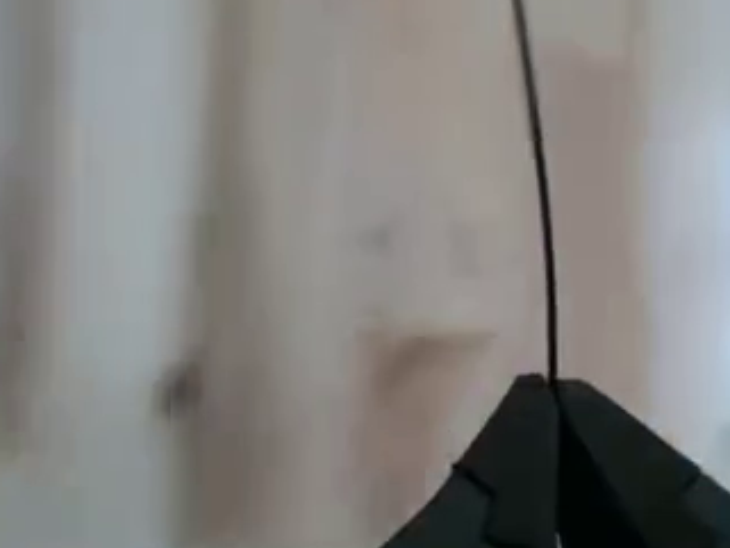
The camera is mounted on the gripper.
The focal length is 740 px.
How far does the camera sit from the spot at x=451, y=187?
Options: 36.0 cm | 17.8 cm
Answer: 17.8 cm
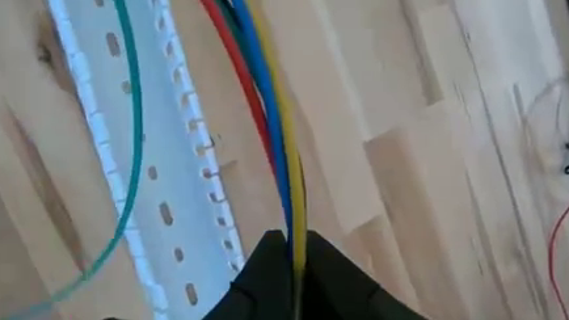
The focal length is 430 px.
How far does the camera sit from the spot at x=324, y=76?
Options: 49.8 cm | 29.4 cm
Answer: 29.4 cm
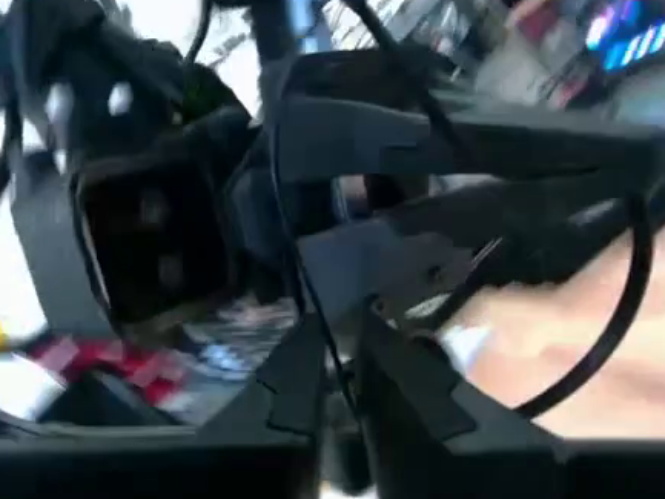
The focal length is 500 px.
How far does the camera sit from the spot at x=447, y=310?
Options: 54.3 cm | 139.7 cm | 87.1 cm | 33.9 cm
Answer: 54.3 cm
